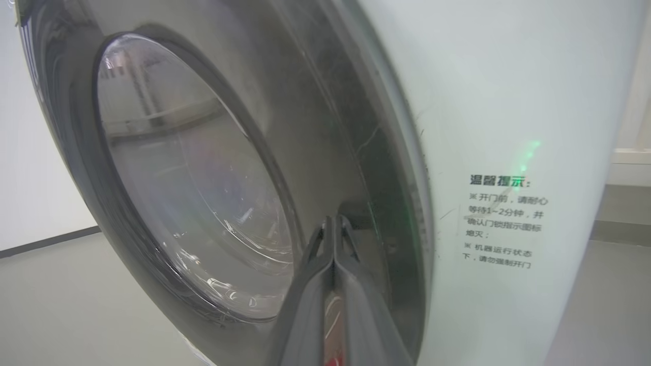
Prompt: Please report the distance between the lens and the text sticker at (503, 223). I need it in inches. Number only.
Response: 4.5

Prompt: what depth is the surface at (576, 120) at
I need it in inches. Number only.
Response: 3.5

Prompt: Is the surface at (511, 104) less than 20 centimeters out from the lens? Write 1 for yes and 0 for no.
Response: 1

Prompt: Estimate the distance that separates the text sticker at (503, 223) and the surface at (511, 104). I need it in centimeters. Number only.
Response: 5.4

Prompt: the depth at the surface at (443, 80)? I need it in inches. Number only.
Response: 4.2

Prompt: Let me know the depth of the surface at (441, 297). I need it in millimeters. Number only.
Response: 147

